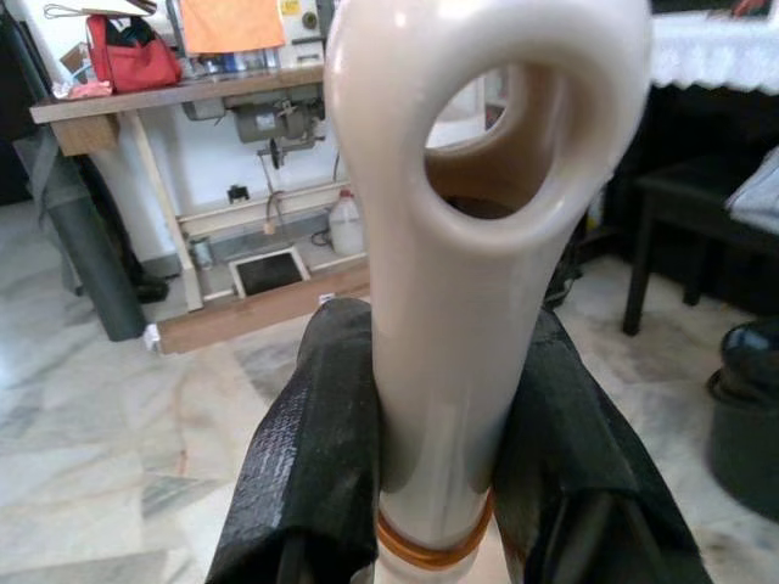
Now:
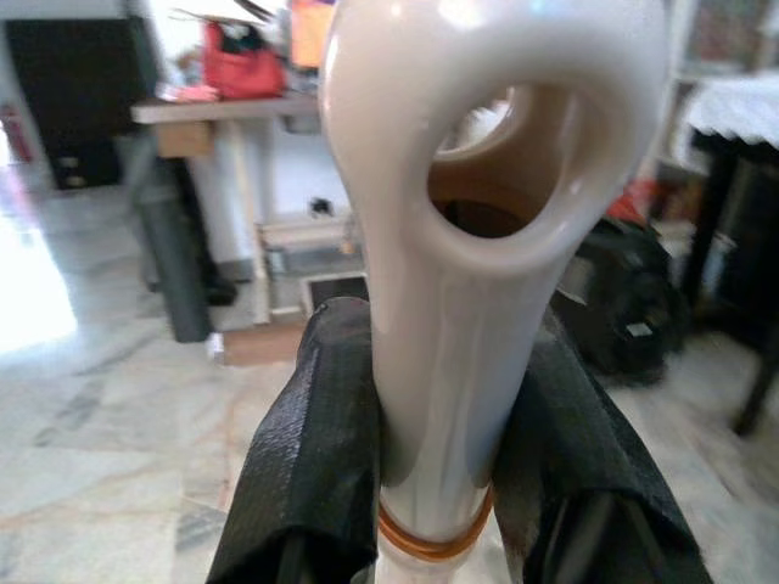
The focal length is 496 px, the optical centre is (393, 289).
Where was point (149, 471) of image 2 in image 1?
[104, 458]
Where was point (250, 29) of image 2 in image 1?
[133, 20]
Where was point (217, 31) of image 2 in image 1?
[102, 24]
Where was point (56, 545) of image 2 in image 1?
[21, 538]
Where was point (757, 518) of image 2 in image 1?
[643, 394]
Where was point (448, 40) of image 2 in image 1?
moved
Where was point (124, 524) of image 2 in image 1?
[88, 507]
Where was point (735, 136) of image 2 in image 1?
hidden
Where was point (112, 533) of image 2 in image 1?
[77, 517]
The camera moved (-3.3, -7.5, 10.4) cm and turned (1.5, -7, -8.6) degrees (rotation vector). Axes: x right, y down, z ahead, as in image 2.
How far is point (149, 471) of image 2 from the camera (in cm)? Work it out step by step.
In image 1: (104, 458)
Lens distortion: small
Without the rotation = (104, 458) rotated by (-1.5, 7, 8.6) degrees = (157, 423)
Parallax in y = 423 - 471 = -48 px
Pixels from centre = 423 - 289 = 134 px
Depth = (focal length * move down - pixels from centre * move ahead) / parallax = (496 * (-7.5) - 134 * 10.4) / (-48) = (-3720 - 1393.6) / (-48) = -5113.6 / (-48) = 106.5 cm
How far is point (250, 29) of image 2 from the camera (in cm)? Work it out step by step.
In image 1: (133, 20)
Lens distortion: small
Without the rotation = (133, 20) rotated by (-1.5, 7, 8.6) degrees = (247, 20)
Parallax in y = 20 - 29 = -9 px, too small to triangulate
Depth by eye ~ 120.3 cm
